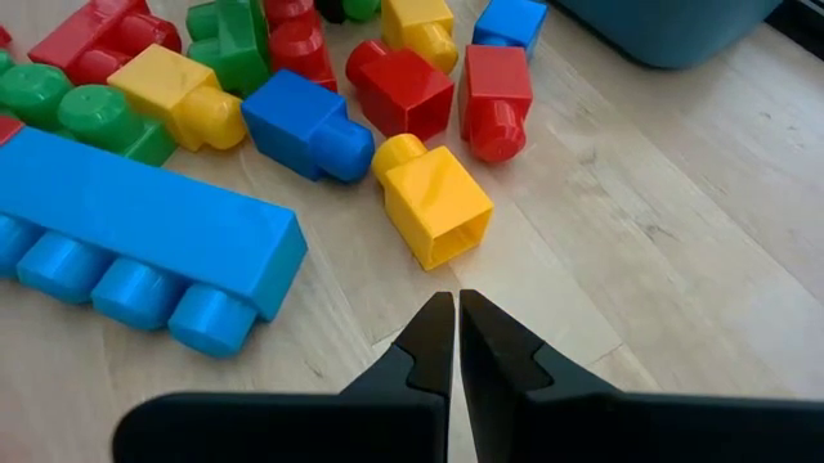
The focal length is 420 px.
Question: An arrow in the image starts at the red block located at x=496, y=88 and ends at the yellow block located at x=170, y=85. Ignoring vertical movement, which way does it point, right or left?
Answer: left

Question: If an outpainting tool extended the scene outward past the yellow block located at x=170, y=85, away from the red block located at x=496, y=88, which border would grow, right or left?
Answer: left

